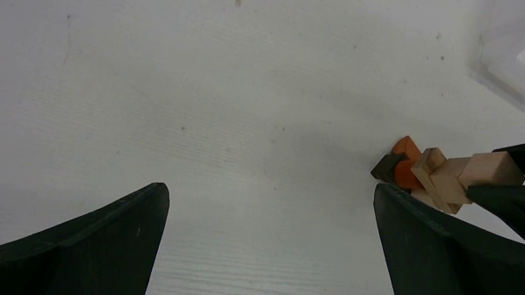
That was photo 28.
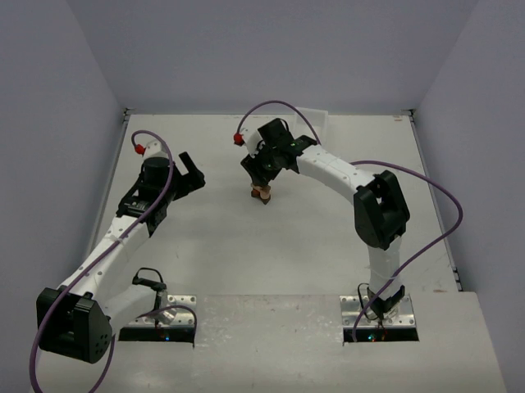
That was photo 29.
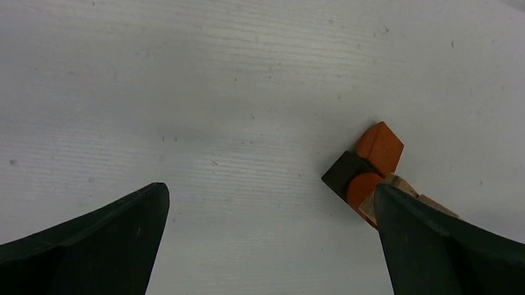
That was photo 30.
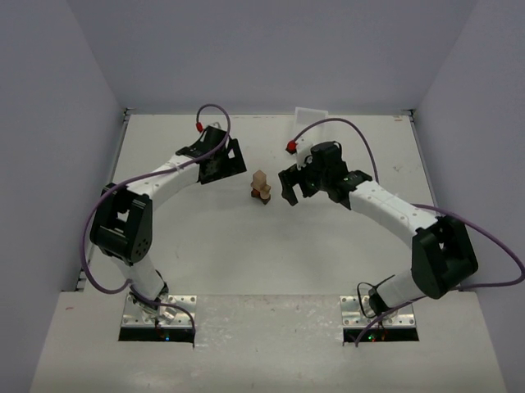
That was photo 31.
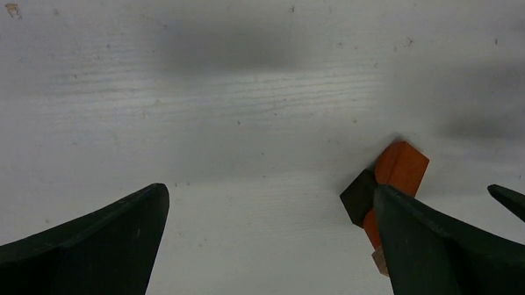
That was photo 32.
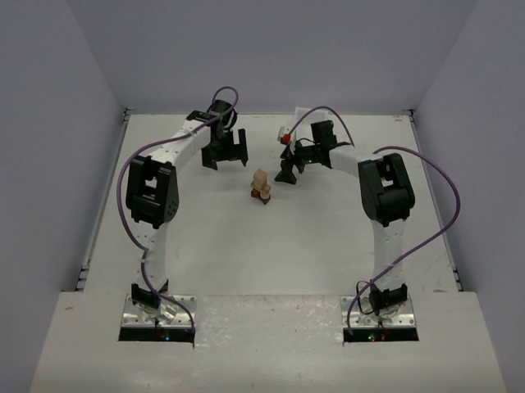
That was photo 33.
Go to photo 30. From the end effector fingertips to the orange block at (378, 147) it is 127 millimetres.
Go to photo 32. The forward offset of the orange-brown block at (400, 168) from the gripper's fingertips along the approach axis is 65 millimetres.
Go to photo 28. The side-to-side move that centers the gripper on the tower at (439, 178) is 145 millimetres to the right.
